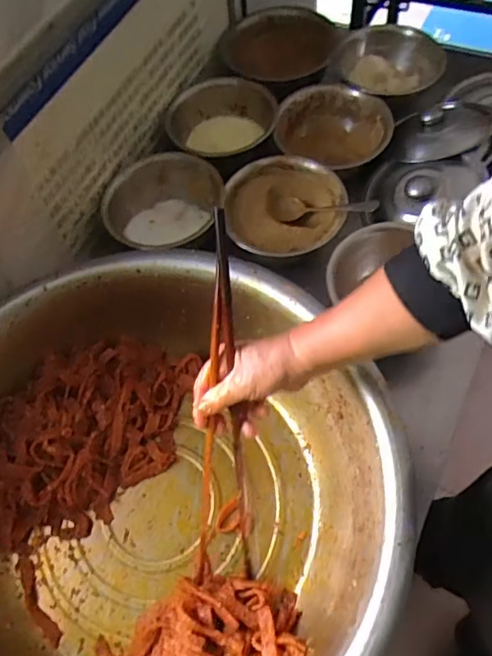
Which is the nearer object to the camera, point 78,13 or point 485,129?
point 78,13

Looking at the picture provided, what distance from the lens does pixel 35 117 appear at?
670 mm

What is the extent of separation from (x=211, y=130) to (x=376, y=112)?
0.979ft

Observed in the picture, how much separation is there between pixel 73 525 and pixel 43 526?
3.7cm

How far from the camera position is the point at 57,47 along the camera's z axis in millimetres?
658

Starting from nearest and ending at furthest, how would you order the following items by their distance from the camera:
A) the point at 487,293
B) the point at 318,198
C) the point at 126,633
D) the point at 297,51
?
the point at 487,293 → the point at 126,633 → the point at 318,198 → the point at 297,51

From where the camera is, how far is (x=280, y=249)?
2.536 ft

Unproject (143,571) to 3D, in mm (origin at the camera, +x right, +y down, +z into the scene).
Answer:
(-126, 300, 648)

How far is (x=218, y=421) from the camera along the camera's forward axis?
544 mm

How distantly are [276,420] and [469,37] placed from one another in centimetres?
167.0

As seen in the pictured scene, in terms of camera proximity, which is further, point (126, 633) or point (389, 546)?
point (126, 633)

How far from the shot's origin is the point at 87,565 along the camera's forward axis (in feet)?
2.138

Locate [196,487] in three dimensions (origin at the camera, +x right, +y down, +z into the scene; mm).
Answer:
(-64, 207, 682)

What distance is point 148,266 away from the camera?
2.172 ft

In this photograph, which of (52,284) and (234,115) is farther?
(234,115)

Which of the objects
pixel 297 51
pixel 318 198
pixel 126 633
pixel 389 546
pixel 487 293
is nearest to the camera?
pixel 487 293

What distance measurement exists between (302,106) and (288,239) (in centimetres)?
31.3

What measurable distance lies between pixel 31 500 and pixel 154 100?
66.8cm

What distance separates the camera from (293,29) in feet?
3.305

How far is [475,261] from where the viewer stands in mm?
392

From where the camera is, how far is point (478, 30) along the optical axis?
166.1 cm

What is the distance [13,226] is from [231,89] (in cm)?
48.9

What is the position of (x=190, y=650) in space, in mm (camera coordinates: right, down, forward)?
(-57, 335, 544)
